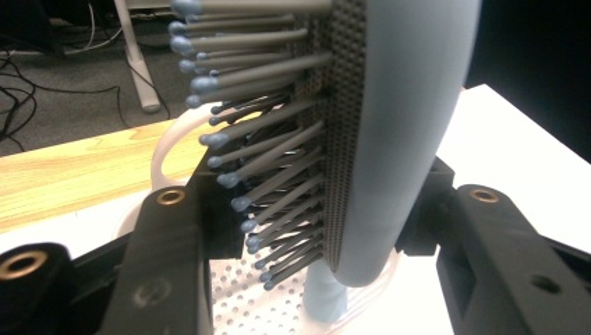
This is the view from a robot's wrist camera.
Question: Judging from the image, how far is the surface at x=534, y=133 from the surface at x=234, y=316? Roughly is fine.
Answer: 41 cm

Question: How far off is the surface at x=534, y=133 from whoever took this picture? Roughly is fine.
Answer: 38 cm

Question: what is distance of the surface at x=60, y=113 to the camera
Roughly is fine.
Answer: 116 cm

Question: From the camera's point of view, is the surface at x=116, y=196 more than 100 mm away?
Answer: yes

